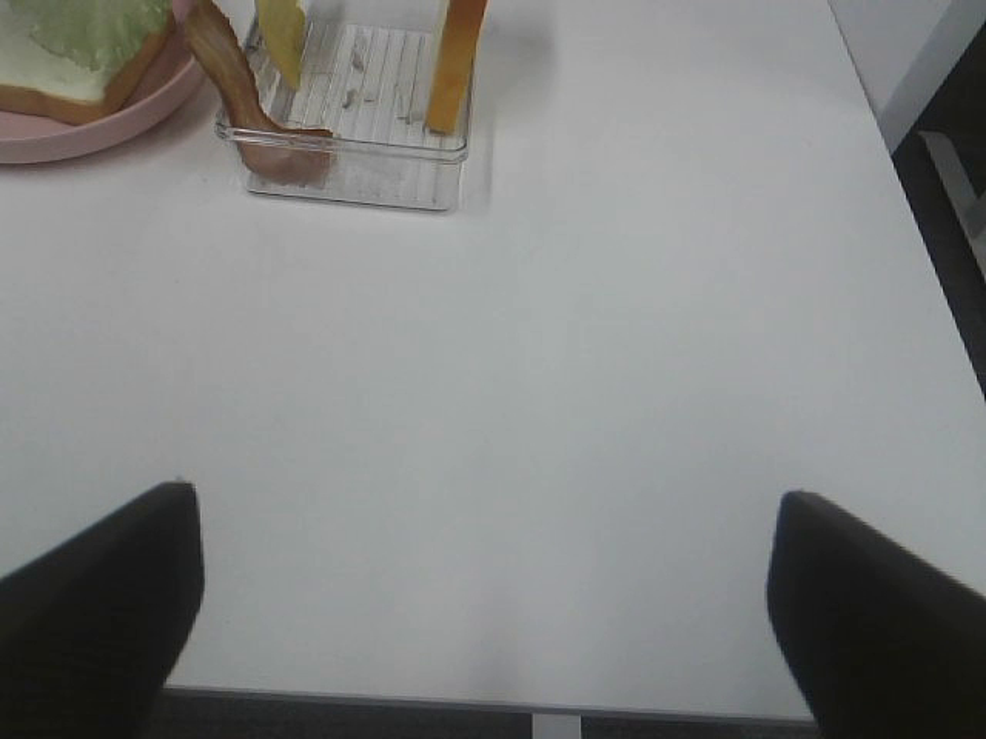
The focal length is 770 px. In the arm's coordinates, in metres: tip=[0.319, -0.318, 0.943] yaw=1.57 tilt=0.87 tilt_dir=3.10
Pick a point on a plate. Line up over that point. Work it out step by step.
Plate: at (33, 139)
Where the gripper would land: (453, 680)
Error right in the picture ~ -0.227 m
Error up in the picture ~ 0.261 m
Picture right, in the arm's axes = (cos(yaw), sin(yaw)) = (cos(1.57), sin(1.57)) = (0.001, 1.000)
Picture up, in the arm's axes = (-sin(yaw), cos(yaw)) = (-1.000, 0.001)
Move = error right * picture right + error up * picture up = -0.227 * (0.001, 1.000) + 0.261 * (-1.000, 0.001) = (-0.261, -0.227) m
New position = tip + move = (0.319, -0.318) + (-0.261, -0.227) = (0.058, -0.545) m
Distance to move = sqrt((-0.261)**2 + (-0.227)**2) = 0.346 m
Lined up before moving (within 0.02 m)? 0.346 >= 0.02, so no
